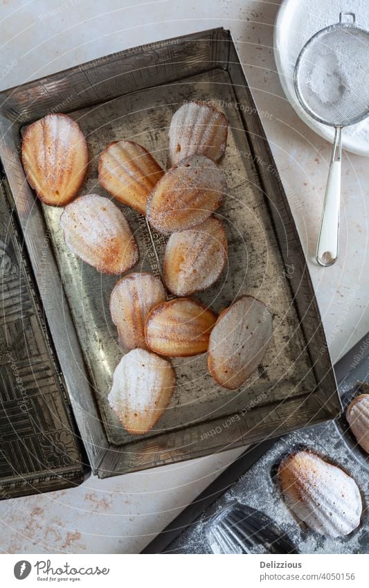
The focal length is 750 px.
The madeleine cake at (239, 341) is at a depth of 59.4 centimetres.
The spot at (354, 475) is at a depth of 59.9 centimetres.
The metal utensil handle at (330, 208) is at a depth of 58.8 centimetres.
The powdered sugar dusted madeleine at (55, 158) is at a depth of 60.9 centimetres.
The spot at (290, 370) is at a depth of 60.8 centimetres.
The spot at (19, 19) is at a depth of 63.4 centimetres.
